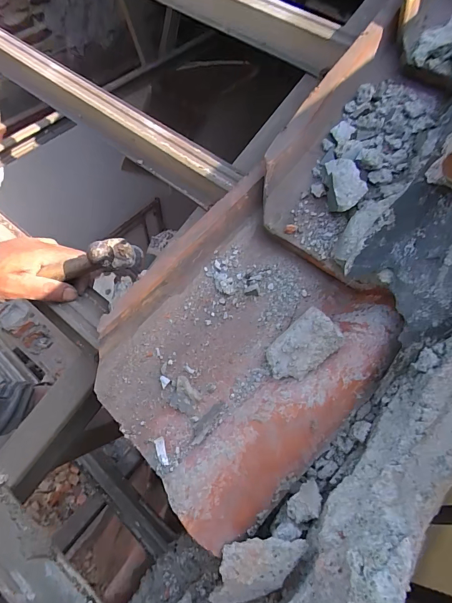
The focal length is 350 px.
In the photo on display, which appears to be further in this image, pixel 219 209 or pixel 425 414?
pixel 219 209

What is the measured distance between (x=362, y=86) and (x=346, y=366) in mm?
284

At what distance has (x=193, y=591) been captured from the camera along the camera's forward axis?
292mm

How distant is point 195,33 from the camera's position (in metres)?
1.937

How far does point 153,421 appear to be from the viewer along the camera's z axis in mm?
310

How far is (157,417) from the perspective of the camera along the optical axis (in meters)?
0.310

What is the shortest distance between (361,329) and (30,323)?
4.809 ft

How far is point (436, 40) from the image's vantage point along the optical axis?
0.337 meters

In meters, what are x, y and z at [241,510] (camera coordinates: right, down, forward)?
(0.011, 0.154, 0.258)

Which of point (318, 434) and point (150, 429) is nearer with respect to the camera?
point (318, 434)

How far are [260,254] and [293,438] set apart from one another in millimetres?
169

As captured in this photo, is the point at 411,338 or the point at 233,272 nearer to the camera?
the point at 411,338

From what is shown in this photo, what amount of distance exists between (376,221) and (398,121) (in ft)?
0.473

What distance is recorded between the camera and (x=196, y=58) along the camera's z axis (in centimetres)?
219.7

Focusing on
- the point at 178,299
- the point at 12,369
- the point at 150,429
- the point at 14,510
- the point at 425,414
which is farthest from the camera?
the point at 12,369

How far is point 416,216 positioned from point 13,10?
2325 mm

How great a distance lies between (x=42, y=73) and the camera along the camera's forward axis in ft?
1.571

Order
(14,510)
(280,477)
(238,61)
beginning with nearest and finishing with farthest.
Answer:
(280,477) < (14,510) < (238,61)

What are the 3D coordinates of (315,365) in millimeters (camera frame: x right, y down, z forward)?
(70, 50, 273)

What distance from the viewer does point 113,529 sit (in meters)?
0.983

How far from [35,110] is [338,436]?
7.307 ft

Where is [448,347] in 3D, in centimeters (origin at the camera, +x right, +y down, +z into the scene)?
(16.1, 3.3, 25.2)

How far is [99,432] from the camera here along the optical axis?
2.074ft
